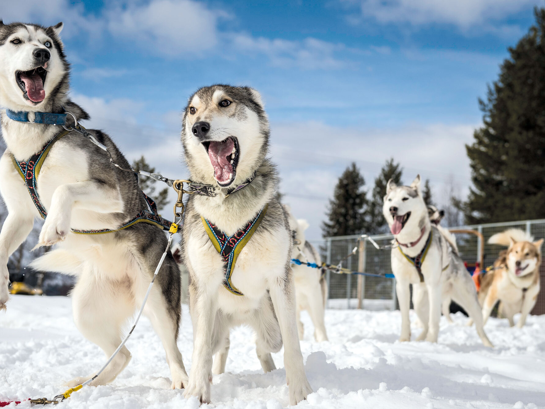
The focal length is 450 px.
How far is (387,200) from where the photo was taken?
6.22m

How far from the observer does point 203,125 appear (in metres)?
2.44

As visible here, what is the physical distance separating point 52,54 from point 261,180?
1589 mm

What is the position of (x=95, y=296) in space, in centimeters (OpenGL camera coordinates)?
(-126, -66, -323)

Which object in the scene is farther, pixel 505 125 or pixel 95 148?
pixel 505 125

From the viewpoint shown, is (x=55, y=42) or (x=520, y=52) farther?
(x=520, y=52)

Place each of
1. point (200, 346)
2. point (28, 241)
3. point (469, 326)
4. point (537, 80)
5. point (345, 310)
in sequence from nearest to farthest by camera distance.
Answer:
1. point (200, 346)
2. point (469, 326)
3. point (345, 310)
4. point (28, 241)
5. point (537, 80)

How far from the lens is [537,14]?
943 inches

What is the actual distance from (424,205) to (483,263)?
7700 mm

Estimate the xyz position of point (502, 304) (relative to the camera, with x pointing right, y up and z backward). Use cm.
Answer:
(479, -208, -942)

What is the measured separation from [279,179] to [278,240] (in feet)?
1.62

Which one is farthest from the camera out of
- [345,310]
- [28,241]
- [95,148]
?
[28,241]

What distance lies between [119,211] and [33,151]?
2.09 feet

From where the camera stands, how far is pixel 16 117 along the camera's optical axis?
285 cm

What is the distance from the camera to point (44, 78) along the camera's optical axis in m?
2.88

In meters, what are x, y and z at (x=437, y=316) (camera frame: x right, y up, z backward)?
(2.11, -1.43, -5.79)

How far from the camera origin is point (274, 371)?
9.89ft

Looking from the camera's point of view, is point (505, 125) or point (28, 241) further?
point (505, 125)

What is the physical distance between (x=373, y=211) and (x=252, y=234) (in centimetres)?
3113

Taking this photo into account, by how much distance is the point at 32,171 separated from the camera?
110 inches

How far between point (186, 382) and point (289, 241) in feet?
3.73

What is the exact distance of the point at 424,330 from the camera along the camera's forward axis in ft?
20.6

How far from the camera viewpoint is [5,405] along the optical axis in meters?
2.41
